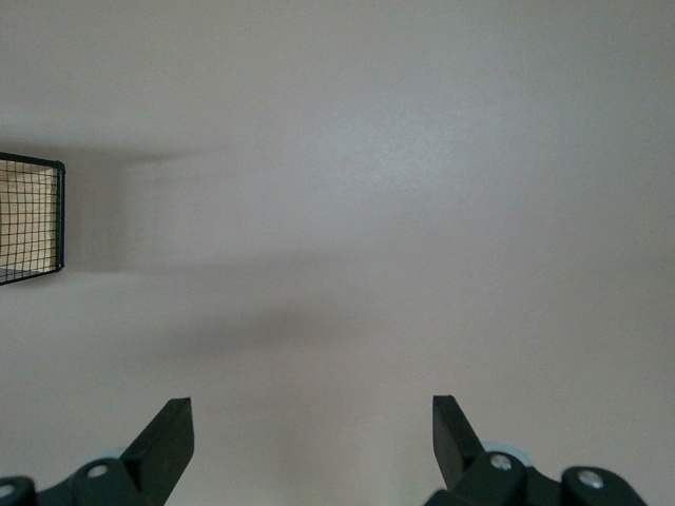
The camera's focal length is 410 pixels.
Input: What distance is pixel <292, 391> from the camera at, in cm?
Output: 63.4
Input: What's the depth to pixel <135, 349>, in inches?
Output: 24.6
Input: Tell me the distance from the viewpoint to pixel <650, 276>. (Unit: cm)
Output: 60.9
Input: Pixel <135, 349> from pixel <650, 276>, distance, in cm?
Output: 79.0
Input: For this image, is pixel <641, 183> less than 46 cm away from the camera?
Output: No
